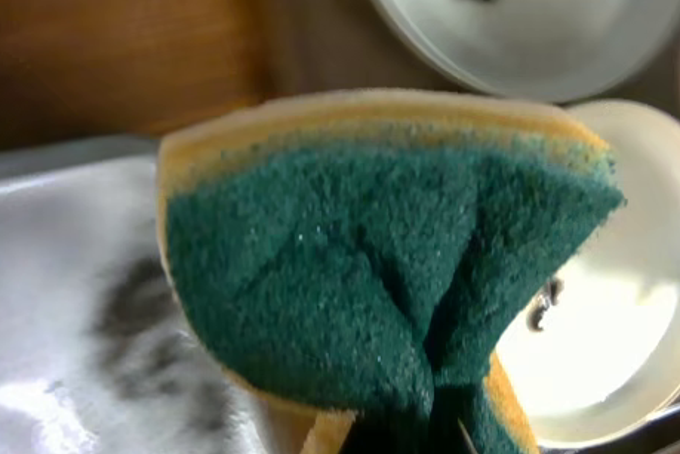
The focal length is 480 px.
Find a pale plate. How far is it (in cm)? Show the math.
Pixel: (599, 368)
Edge pixels: (577, 446), (674, 120)
Size in the image = sqrt((674 - 577)**2 + (446 - 120)**2) = 340 px
Physical size ~ 20.2 cm
Distance = focal length * physical size / size in the image = 480 * 20.2 / 340 = 28.5 cm
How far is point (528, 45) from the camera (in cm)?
24.6
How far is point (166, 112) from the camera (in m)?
0.20
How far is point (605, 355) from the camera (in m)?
0.29
